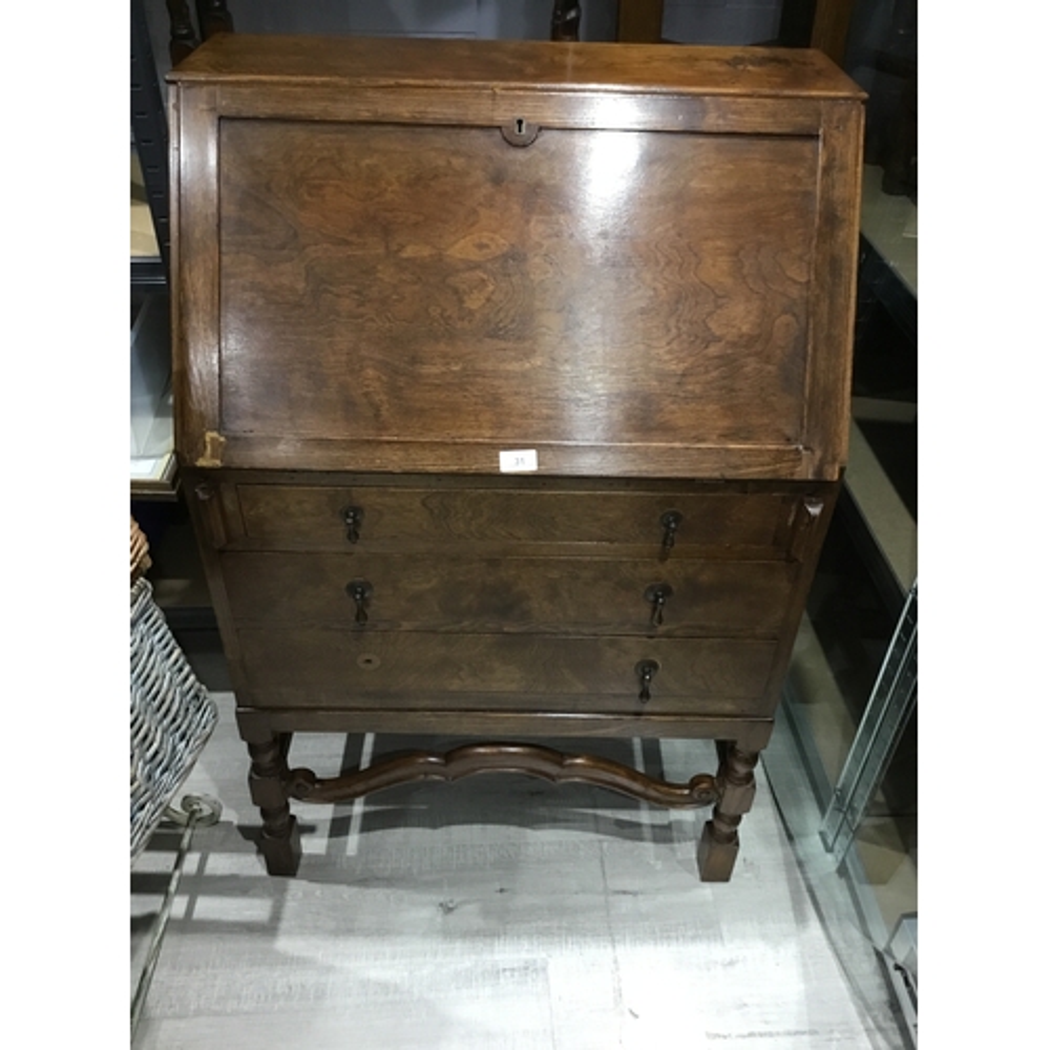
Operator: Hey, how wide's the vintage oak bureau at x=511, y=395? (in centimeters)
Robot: About 79.6 cm.
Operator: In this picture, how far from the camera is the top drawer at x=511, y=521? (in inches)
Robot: About 73.7 in.
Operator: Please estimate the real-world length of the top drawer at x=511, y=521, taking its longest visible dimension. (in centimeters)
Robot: About 69.9 cm.
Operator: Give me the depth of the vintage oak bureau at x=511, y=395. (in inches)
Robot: About 72.2 in.
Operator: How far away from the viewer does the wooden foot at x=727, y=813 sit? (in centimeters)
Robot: About 223.2 cm.
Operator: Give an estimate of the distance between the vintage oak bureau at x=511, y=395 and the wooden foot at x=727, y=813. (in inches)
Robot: About 30.0 in.
